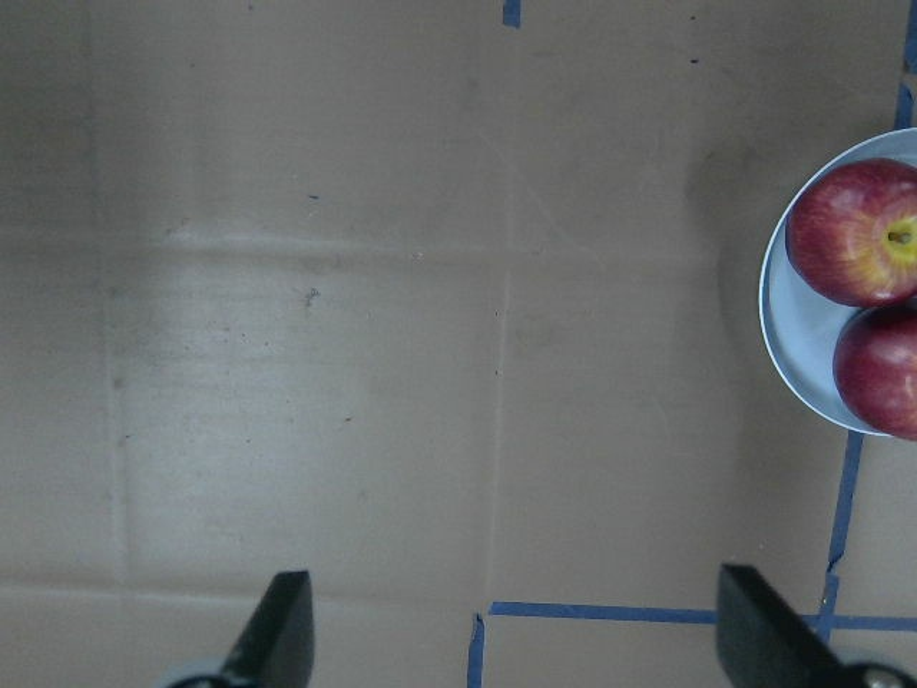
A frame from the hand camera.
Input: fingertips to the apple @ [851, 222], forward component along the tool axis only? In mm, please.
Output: 187 millimetres
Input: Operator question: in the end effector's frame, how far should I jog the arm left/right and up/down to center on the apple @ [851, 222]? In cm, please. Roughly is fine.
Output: Right: 19 centimetres; up: 10 centimetres
